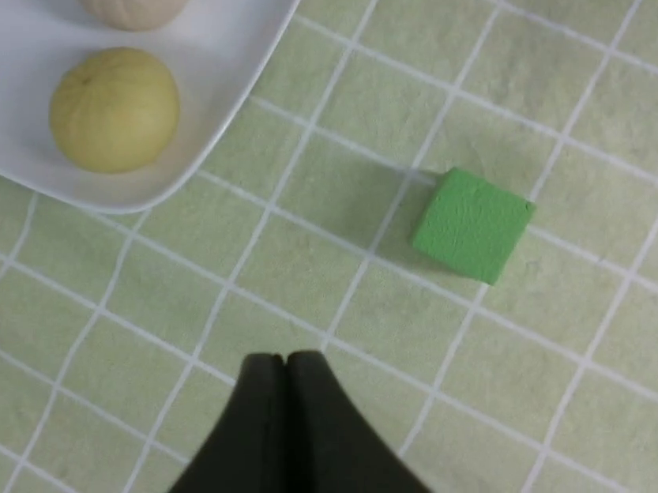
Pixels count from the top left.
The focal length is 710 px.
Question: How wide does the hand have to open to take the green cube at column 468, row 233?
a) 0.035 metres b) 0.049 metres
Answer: a

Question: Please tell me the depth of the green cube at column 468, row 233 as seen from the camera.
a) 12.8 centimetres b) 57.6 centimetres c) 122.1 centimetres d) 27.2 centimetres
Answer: d

